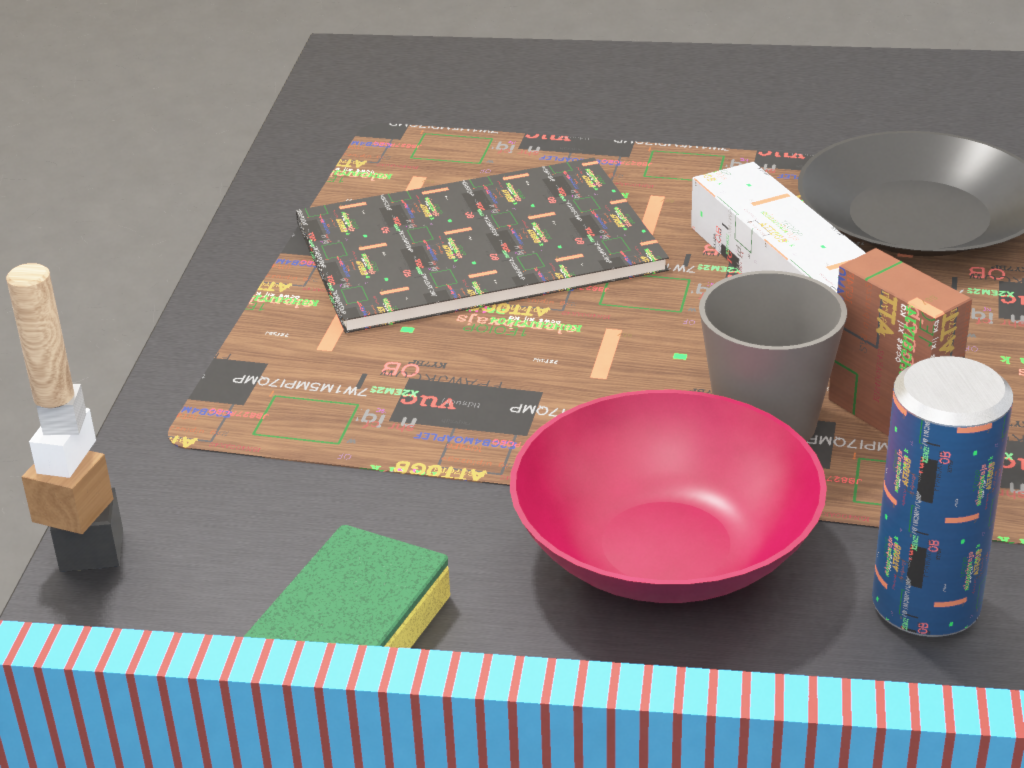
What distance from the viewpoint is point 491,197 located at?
123.6cm

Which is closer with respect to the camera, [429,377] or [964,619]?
[964,619]

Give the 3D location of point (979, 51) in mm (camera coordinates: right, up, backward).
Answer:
(365, 259, -1424)

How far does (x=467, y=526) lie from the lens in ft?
3.171

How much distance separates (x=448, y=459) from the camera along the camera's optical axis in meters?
1.014

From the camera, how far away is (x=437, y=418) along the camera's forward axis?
1.046 metres

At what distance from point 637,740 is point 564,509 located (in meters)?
0.393

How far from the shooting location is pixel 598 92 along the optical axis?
4.552 feet

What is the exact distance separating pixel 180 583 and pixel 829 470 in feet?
1.155

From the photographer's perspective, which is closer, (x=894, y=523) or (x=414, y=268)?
(x=894, y=523)

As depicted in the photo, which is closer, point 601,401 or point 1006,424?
point 1006,424

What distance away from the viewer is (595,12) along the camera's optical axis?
10.393ft

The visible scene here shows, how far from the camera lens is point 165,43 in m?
3.121

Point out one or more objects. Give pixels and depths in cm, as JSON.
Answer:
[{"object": "cup", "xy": [773, 322], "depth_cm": 103.0}, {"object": "block", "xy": [69, 495], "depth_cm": 91.0}]

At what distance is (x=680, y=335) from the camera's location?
1.108m

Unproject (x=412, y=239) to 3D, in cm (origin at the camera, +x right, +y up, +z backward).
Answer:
(-6.5, 9.4, -119.3)

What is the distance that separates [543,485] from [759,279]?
179 millimetres

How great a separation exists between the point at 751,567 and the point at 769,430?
0.118 m
